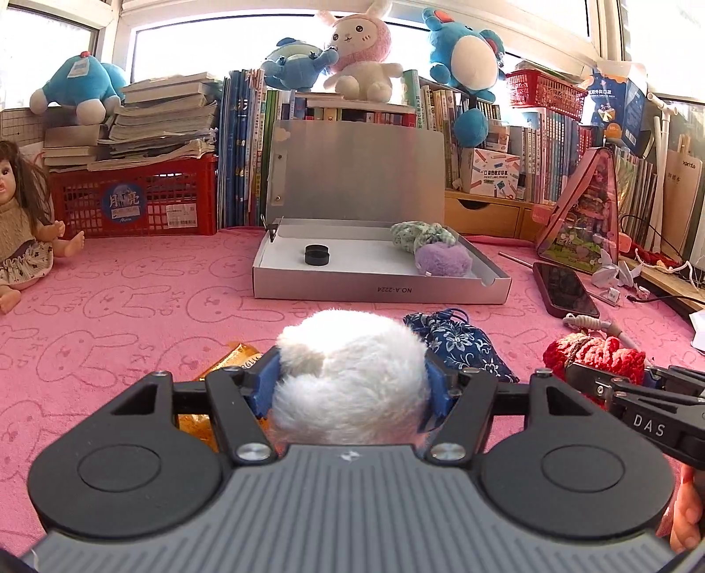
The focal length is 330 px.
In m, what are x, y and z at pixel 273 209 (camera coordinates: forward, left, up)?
(0.546, 0.134, 0.117)

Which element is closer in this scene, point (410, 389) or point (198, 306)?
point (410, 389)

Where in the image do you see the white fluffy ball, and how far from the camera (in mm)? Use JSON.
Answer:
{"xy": [353, 374], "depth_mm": 117}

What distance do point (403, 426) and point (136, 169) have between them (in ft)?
1.986

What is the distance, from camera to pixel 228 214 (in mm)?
567

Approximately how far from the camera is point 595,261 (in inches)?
20.25

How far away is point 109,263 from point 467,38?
2.633 ft

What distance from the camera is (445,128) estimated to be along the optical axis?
63.1 centimetres

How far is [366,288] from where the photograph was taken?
1.147ft

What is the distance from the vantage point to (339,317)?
0.147 m

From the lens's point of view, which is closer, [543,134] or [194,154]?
[194,154]

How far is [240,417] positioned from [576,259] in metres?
0.657

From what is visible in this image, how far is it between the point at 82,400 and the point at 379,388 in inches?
8.80

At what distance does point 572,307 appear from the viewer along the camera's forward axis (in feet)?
1.173

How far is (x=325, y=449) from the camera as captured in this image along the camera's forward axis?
6.1cm

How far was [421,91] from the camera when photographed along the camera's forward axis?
600 millimetres

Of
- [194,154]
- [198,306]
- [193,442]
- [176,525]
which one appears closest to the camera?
[176,525]

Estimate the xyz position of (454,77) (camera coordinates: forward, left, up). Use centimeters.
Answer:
(59.5, -22.2, 43.2)
